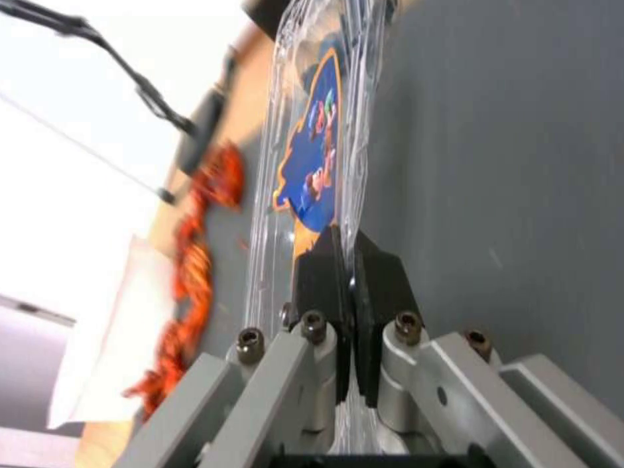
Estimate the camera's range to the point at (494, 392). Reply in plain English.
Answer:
From the viewpoint of this photo, the point at (494, 392) is 6.7cm away.
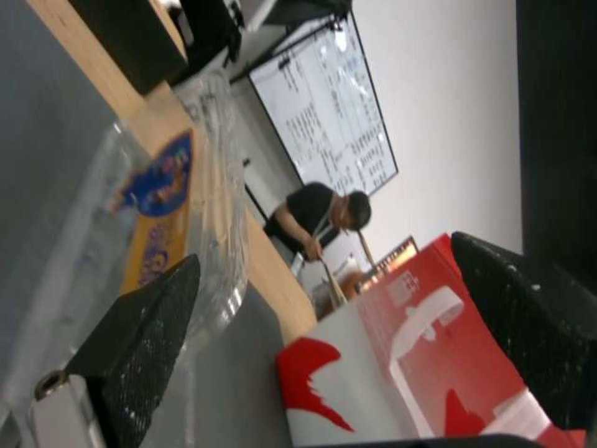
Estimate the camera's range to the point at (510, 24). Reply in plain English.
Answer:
From the viewpoint of this photo, the point at (510, 24) is 273.0cm away.
